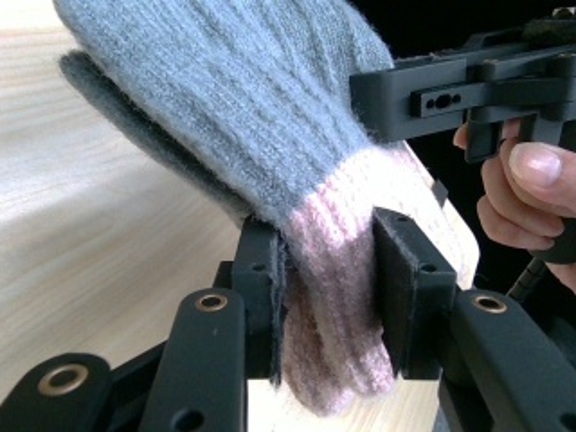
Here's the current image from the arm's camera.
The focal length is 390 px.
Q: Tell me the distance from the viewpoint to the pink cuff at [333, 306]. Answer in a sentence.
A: The pink cuff at [333, 306] lies at roughly 8.9 centimetres from the camera.
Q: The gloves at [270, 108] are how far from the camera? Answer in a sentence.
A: The z-distance from the camera to the gloves at [270, 108] is 9.1 centimetres.
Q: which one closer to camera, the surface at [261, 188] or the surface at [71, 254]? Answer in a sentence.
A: When the surface at [261, 188] and the surface at [71, 254] are compared by distance to the camera, the closer is the surface at [261, 188].
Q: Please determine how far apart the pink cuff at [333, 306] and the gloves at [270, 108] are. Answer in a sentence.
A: As the crow flies, the pink cuff at [333, 306] to the gloves at [270, 108] is 4.8 centimetres.
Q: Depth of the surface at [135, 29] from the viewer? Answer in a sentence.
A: The camera's distance to the surface at [135, 29] comes out to 8.0 centimetres.
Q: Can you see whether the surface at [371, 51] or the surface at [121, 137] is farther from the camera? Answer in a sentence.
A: Comparing how far the surface at [371, 51] and the surface at [121, 137] are from the camera, the farther is the surface at [121, 137].
